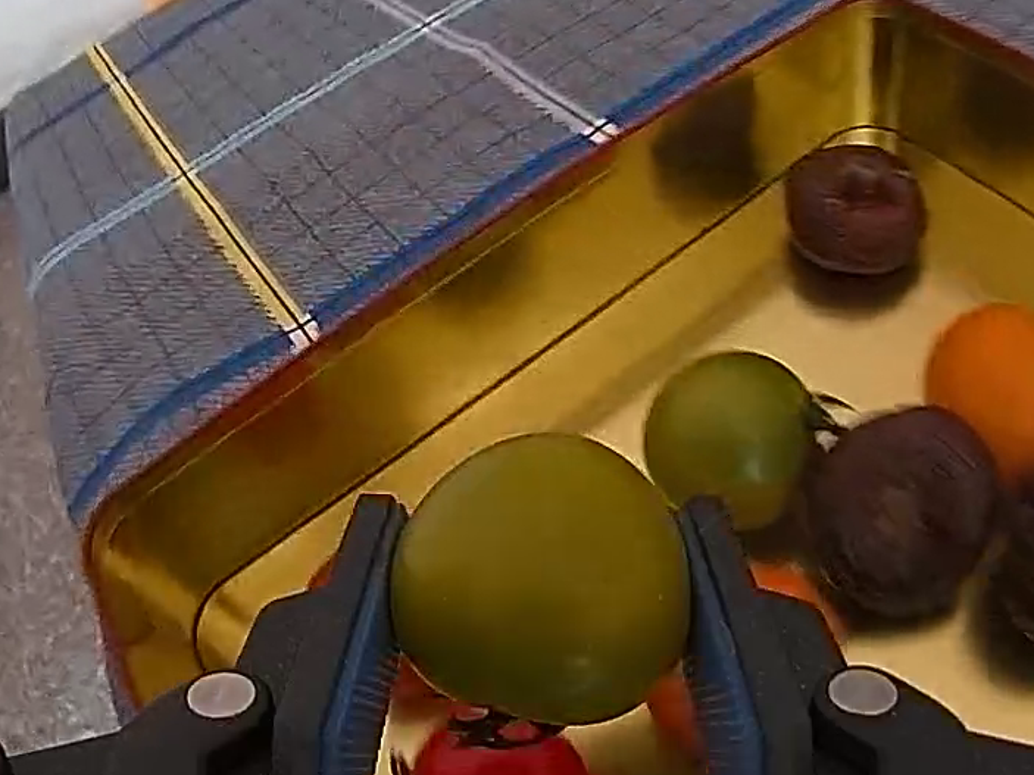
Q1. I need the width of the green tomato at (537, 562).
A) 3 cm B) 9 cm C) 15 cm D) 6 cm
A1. A

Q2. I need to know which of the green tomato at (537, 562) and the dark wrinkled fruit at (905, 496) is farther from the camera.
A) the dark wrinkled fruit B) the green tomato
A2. A

